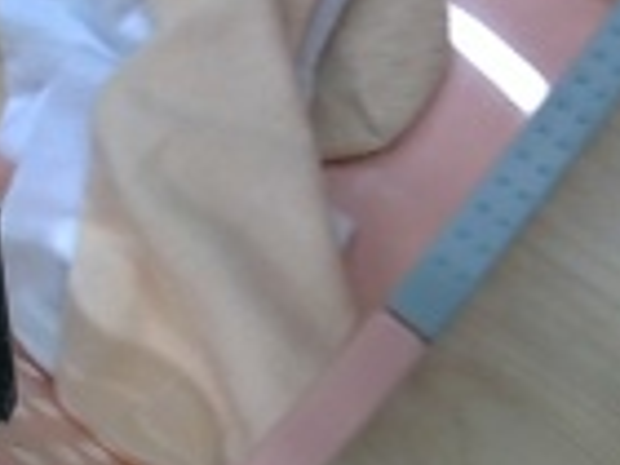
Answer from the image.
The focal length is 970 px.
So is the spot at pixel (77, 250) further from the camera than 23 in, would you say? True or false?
False
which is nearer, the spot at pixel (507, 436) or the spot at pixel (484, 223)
spot at pixel (484, 223)
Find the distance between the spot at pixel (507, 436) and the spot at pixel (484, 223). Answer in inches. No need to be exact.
4
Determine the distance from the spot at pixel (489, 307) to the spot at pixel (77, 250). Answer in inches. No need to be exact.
4
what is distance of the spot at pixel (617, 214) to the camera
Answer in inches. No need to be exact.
10
